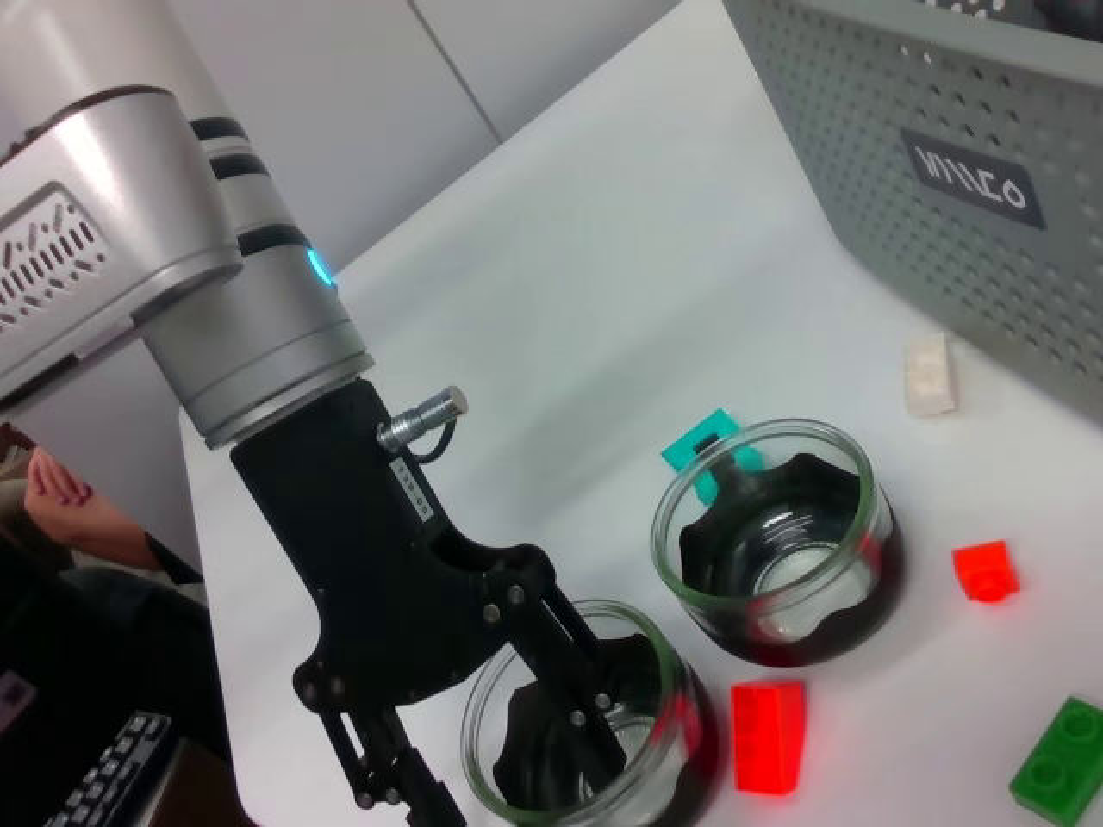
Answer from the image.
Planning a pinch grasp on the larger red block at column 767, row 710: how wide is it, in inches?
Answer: around 0.9 in
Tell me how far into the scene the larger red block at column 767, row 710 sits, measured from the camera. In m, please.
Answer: around 0.322 m
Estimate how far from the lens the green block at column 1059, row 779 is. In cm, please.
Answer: around 27.5 cm
